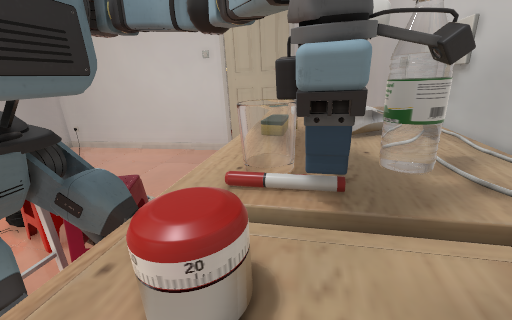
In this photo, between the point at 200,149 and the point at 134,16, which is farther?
the point at 200,149

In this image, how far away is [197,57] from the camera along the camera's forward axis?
3.09 meters

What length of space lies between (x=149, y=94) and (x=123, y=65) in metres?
0.52

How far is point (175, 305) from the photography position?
0.11m

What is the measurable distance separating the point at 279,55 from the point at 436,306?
3.04 metres

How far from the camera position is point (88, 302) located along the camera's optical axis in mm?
145

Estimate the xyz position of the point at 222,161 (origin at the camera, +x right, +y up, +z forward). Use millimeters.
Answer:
(-53, -2, 386)

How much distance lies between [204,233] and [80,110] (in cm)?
463.2

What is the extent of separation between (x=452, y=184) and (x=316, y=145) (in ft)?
0.57

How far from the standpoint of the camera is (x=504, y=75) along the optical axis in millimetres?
371

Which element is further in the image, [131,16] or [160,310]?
[131,16]

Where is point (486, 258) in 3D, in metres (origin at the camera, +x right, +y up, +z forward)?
(0.154, -0.066, 0.163)

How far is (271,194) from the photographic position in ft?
0.88

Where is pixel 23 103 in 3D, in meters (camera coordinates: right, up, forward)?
(-3.199, 0.777, 3.352)

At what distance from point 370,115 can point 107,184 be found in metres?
0.75

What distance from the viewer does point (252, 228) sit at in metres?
0.21

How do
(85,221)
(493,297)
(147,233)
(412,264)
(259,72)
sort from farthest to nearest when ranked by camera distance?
(259,72) > (85,221) > (412,264) > (493,297) > (147,233)

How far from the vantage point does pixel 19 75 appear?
45.8cm

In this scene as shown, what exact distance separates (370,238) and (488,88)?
1.343 ft

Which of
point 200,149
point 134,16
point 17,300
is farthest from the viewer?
point 200,149

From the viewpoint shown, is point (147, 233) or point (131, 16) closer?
point (147, 233)

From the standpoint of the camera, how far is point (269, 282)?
0.502 ft

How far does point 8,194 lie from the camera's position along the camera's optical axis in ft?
1.98
